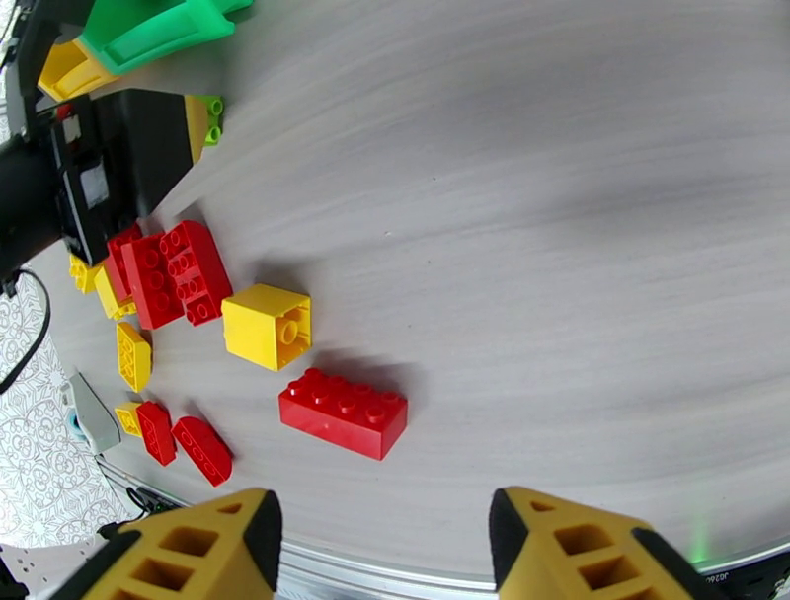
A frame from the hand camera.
Input: left or right: which way does the yellow brick at 124,411 go to reach the red lego at 357,417?
Output: Right.
Input: From the camera's view, to reach the green container at 127,34, which way must the red lego at 357,417 travel horizontally?
Output: Left.
Input: To place the green container at 127,34 at the yellow lego at 265,317, which direction across the image would it travel, left or right?
Output: Right.
Input: On the screen, which way vertically is the yellow brick at 124,411 from the yellow lego at 265,317? Up or down?
Output: Down.
Input: Which direction in the image, down or up, should the red lego at 357,417 be moved toward the yellow lego at 265,317?
Output: Up.
Input: Hey, if I nudge the gripper 0.04 m forward, are the fingertips going to end up short of the red lego at 357,417?
Output: Yes.
Input: To get to the red lego at 357,417, does the green container at 127,34 need to travel up or down in the frame?
Output: Down.
Input: Is the yellow lego at 265,317 at a larger or smaller distance from the camera than the yellow brick at 124,411? Say farther or closer.
Output: Closer.
